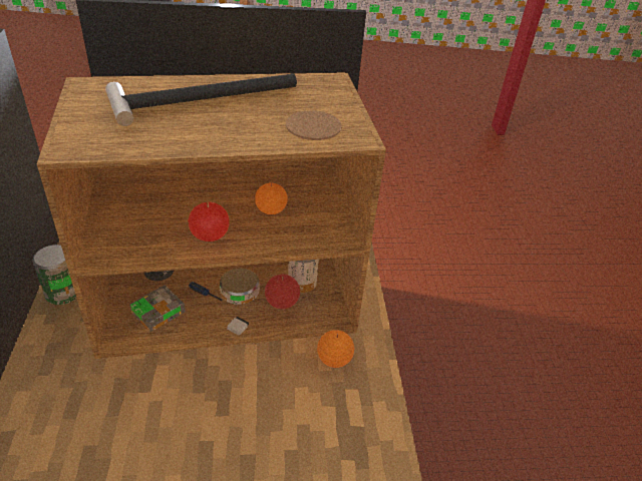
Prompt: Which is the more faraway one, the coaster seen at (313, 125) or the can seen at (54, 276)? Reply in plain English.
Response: The can is further.

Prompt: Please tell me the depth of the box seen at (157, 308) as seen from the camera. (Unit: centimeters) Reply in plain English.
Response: It's 117.9 cm away.

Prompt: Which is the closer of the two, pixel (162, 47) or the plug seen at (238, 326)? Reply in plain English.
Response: The plug seen at (238, 326) is closer to the camera.

